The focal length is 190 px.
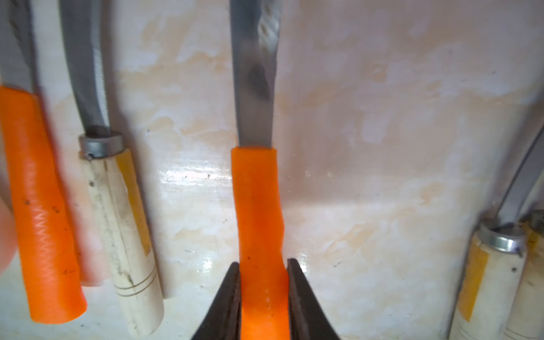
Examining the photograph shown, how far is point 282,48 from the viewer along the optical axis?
88mm

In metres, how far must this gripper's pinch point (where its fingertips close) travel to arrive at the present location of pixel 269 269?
0.018

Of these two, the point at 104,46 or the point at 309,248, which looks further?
the point at 309,248

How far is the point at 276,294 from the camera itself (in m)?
0.080

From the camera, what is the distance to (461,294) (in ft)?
0.467

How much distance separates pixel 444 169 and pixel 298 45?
4.15 inches

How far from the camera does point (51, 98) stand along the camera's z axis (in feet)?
0.323

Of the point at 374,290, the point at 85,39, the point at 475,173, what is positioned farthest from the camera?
the point at 374,290

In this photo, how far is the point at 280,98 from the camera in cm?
9.6

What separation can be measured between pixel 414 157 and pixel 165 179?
0.477 feet

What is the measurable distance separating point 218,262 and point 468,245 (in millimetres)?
175

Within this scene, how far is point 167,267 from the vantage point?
14.4 cm

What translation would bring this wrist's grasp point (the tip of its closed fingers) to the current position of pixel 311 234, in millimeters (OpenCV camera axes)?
(31, -6, 34)

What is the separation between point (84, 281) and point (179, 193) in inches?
4.73

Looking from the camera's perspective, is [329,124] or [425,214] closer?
[329,124]

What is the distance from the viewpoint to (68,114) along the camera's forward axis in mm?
102

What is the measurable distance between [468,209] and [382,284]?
7.6cm

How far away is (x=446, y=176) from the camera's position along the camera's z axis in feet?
0.365

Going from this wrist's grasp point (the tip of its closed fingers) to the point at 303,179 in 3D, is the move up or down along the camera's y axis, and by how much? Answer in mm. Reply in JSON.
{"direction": "up", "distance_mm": 42}

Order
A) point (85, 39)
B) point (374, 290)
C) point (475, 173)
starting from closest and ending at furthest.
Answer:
point (85, 39), point (475, 173), point (374, 290)

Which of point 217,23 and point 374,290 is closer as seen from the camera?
point 217,23

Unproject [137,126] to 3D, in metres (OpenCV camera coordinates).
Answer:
(-0.069, -0.019, 0.103)

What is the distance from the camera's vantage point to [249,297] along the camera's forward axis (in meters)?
0.073

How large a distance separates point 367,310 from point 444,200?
10.5cm

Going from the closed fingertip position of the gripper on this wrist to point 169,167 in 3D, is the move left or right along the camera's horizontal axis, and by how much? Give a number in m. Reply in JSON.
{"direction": "left", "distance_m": 0.057}

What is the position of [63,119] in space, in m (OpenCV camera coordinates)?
(-0.109, -0.023, 0.103)

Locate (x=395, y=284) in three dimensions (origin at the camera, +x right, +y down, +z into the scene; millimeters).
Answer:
(100, 86, 146)
